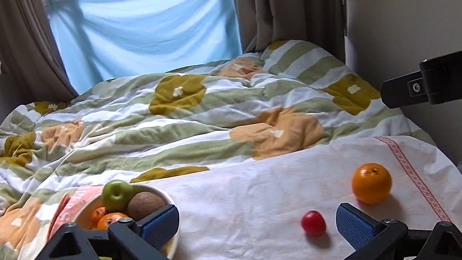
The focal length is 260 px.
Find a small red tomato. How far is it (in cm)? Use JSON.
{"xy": [313, 222], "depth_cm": 30.8}
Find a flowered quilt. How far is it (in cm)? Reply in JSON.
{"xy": [290, 97], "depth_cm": 88.5}
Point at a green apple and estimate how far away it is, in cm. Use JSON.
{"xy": [118, 193], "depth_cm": 32.9}
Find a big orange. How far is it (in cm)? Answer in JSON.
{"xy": [372, 179], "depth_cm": 32.1}
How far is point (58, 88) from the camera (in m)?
1.185
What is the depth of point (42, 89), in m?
1.128
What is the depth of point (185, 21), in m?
1.325
